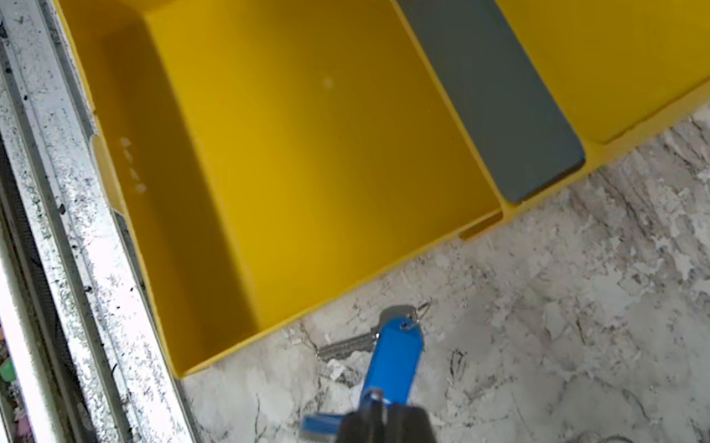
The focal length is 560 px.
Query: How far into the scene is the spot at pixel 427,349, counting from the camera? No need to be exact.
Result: 12 inches
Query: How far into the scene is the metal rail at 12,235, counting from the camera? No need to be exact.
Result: 12 inches
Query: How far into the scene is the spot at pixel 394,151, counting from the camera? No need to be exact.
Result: 12 inches
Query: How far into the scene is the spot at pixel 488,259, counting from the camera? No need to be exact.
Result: 12 inches
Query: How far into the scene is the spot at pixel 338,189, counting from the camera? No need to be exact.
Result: 12 inches
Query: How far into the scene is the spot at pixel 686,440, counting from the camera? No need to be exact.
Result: 12 inches
